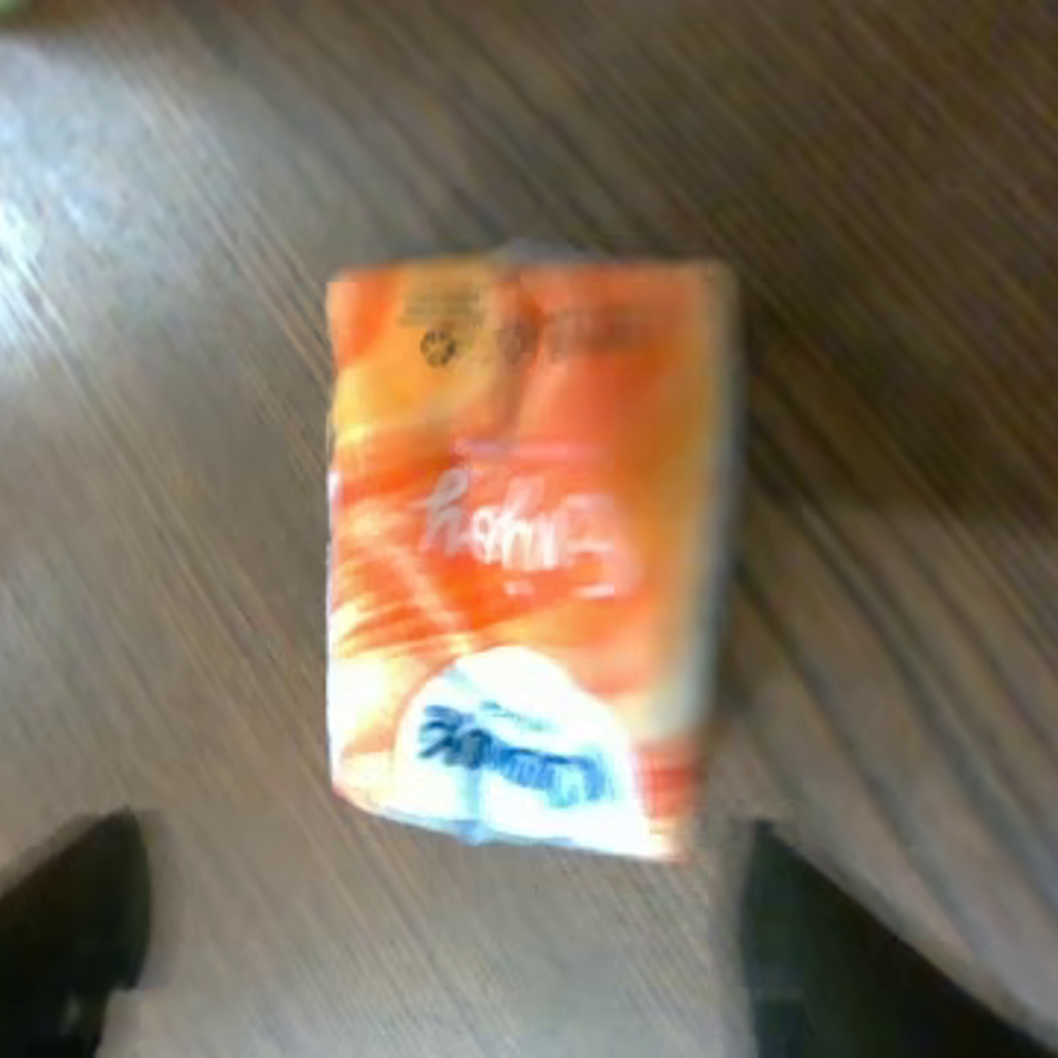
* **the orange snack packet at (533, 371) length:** 7.4cm
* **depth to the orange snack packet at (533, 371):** 11.7cm
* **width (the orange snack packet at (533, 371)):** 5.2cm
